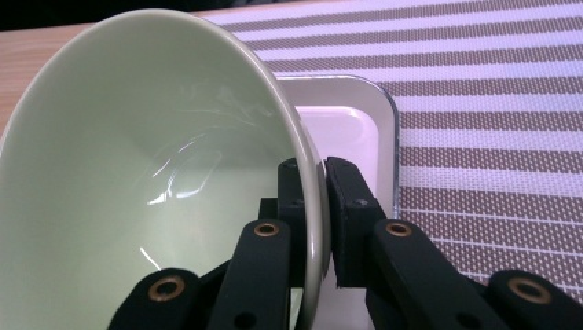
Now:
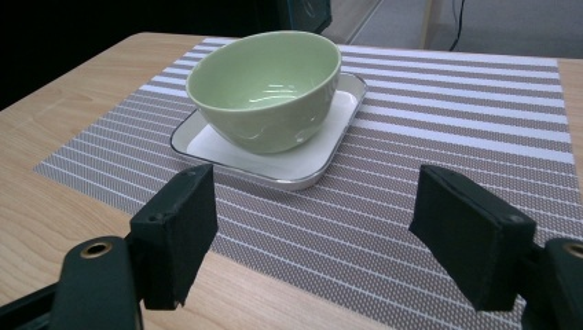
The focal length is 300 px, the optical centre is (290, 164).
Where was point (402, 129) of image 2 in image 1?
[479, 177]
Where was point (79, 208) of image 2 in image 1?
out of view
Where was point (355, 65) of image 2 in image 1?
[343, 40]
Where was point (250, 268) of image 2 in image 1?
out of view
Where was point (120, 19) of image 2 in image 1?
out of view
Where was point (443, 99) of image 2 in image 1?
[524, 90]
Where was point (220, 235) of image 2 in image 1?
out of view
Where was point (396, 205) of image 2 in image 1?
out of view
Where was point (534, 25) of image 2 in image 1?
out of view
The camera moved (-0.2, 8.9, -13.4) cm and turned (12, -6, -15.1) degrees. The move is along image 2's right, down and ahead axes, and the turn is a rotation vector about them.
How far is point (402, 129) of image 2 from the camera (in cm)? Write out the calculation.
Same point in image 1: (479, 177)
Lens distortion: small
With the camera's turn undone = (479, 177) rotated by (-12, 6, 15.1) degrees = (517, 305)
Parallax in y = 305 - 129 = 176 px
Pixels from centre = 305 - 164 = 141 px
Depth = (focal length * move down - pixels from centre * move ahead) / parallax = (300 * 8.9 - 141 * (-13.4)) / 176 = (2670 - (-1889.4)) / 176 = 4559.4 / 176 = 25.9 cm
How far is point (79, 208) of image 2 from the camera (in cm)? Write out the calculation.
Same point in image 1: out of view, so can't triangulate
Depth by eye ~ 25.4 cm
